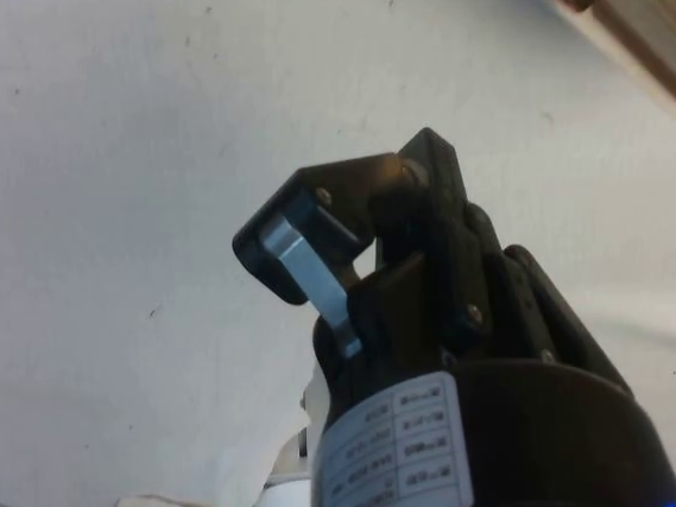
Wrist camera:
Need depth of the spot at pixel column 661, row 219 from the camera. No need to be exact.
0.59 metres
Say the depth of the spot at pixel column 159, row 24. No need to be exact.
0.44 metres
Who's closer to the camera, the spot at pixel column 561, row 164 or the spot at pixel column 387, row 31?
the spot at pixel column 387, row 31
Depth of the spot at pixel column 517, row 19 from the viewer? No need to be exact.
0.46 metres
What's the distance from my viewpoint to the spot at pixel column 592, row 54? No need to be exact.
0.48 metres
Distance of the spot at pixel column 661, row 219 relative to the spot at pixel column 517, row 19? No need to be exact.
0.23 metres
Depth to the spot at pixel column 534, row 64, please. No need to be exact.
0.48 metres
How far is the spot at pixel column 561, row 164 away from the spot at pixel column 534, row 64? No need to be exact.
0.09 metres
